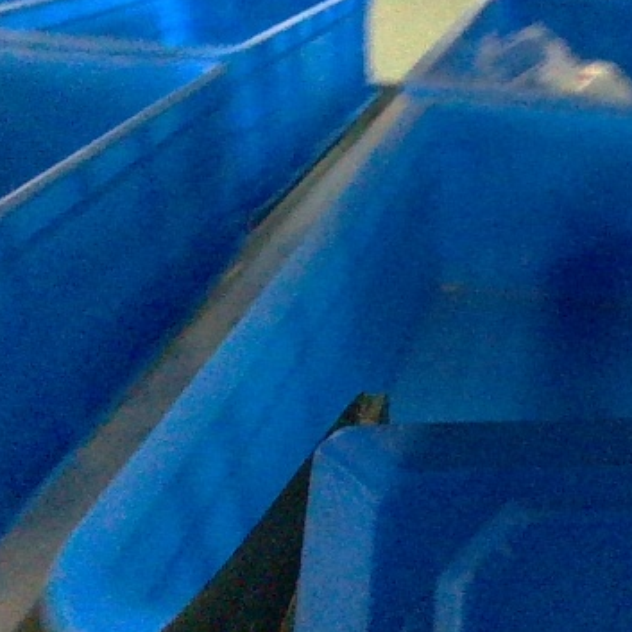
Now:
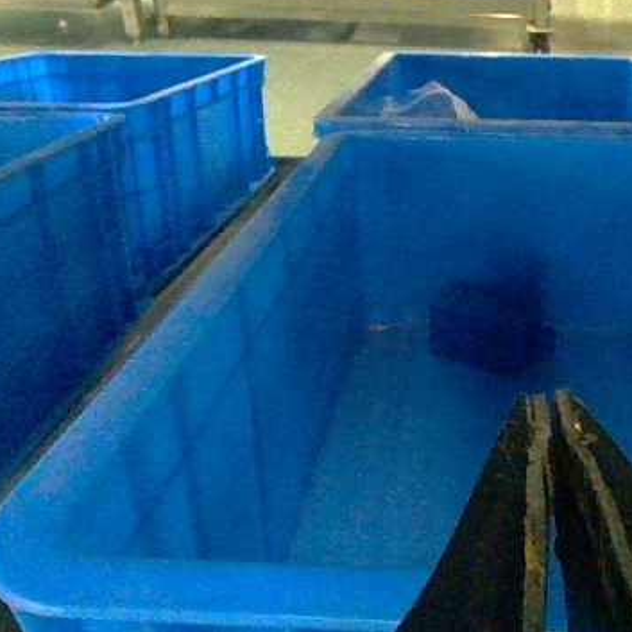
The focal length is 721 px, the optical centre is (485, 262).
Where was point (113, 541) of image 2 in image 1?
[163, 556]
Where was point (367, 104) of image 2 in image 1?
[466, 46]
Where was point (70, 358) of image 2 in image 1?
[172, 297]
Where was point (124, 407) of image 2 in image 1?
[178, 438]
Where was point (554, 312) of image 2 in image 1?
[624, 289]
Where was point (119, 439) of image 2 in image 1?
[170, 473]
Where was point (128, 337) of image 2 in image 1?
[225, 273]
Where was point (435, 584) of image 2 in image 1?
on the gripper
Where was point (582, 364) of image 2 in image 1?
out of view
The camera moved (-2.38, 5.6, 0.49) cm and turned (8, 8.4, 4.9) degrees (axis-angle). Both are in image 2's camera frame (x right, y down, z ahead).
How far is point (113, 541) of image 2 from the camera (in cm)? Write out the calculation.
Same point in image 1: (163, 556)
Lens distortion: small
With the camera's turn undone = (163, 556) rotated by (-8, -8.4, -4.9) degrees = (30, 750)
Shift in y = 750 − 541 = 209 px
Pixels from centre = 750 − 262 = 488 px
Depth = (focal length × move down − pixels from centre × move ahead) / shift = (721 × 5.6 − 488 × 0.49) / 209 = (4037.6 − 239.12) / 209 = 3798.48 / 209 = 18.2 cm
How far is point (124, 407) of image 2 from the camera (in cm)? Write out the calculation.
Same point in image 1: (178, 438)
Lens distortion: small
With the camera's turn undone = (178, 438) rotated by (-8, -8.4, -4.9) degrees = (47, 603)
Shift in y = 603 − 407 = 196 px
Pixels from centre = 603 − 262 = 341 px
Depth = (focal length × move down − pixels from centre × move ahead) / shift = (721 × 5.6 − 341 × 0.49) / 196 = (4037.6 − 167.09) / 196 = 3870.51 / 196 = 19.7 cm
